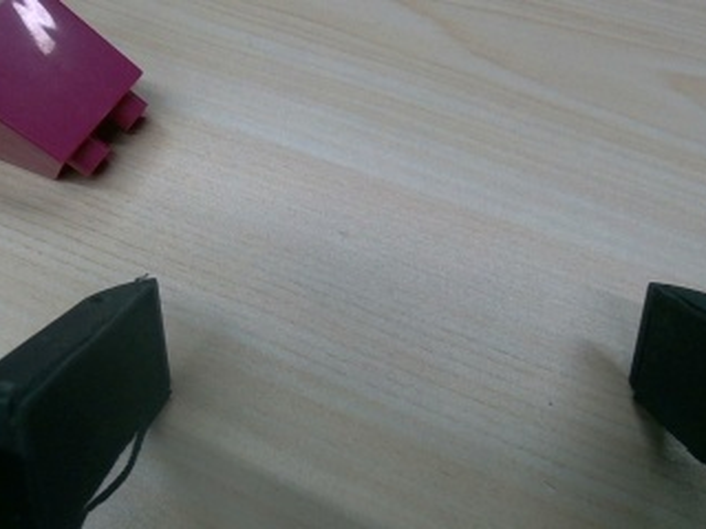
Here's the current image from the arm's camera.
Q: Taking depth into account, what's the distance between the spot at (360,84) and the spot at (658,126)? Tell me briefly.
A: Best guess: 8.3 cm.
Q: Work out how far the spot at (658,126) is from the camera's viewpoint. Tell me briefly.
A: Roughly 13.0 cm.
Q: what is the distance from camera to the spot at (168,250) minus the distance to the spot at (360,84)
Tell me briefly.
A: That's about -2.4 cm.
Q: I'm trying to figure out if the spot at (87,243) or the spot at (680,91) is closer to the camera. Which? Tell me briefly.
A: The spot at (87,243).
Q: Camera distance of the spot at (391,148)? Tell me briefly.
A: Estimated at 12.6 cm.
